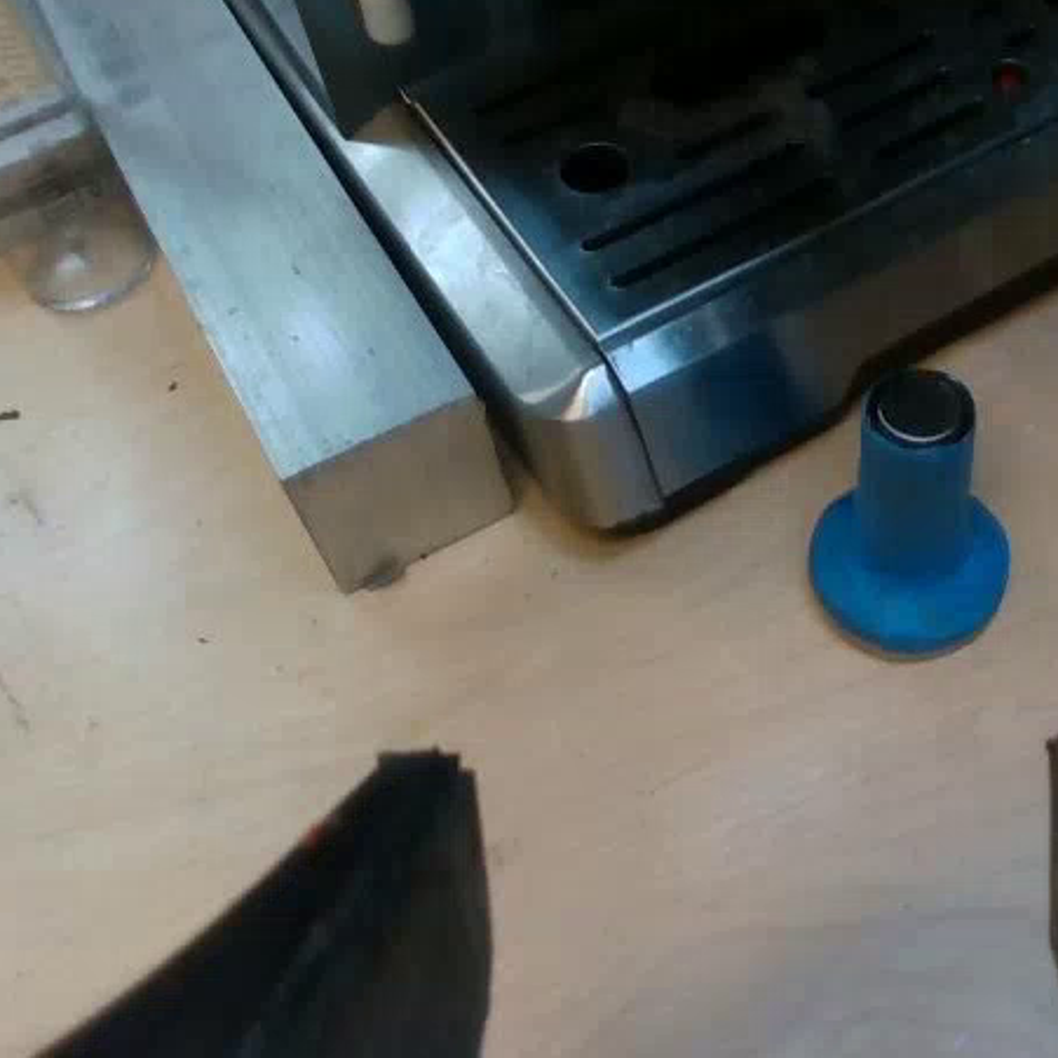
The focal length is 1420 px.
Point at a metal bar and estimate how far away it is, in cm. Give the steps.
Position in the image: (268, 285)
Endpoints: (173, 269), (338, 181)
Apparent size = sqrt((338 - 173)^2 + (269 - 181)^2) = 187 px
Physical size ≈ 5.0 cm
Depth = focal length * physical size / apparent size = 1420 * 5.0 / 187 = 38.0 cm
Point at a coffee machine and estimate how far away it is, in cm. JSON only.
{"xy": [735, 355], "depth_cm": 35.2}
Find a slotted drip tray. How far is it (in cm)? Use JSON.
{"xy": [899, 144], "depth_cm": 37.8}
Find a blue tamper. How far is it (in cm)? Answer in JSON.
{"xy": [913, 519], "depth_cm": 32.4}
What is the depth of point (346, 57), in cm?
38.6
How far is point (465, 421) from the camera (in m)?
0.35
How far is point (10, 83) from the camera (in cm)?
38.2
